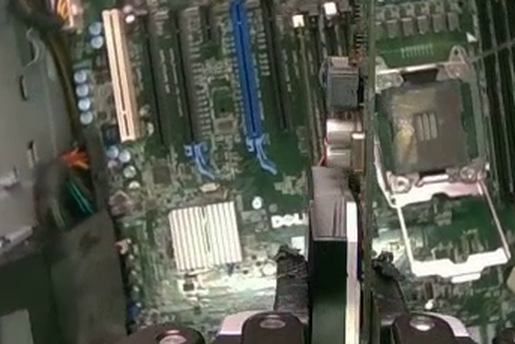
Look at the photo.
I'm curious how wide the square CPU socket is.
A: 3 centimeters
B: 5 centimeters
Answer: B
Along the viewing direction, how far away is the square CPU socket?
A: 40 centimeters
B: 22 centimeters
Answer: A
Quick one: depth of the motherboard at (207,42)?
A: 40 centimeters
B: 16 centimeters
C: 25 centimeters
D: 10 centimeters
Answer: A
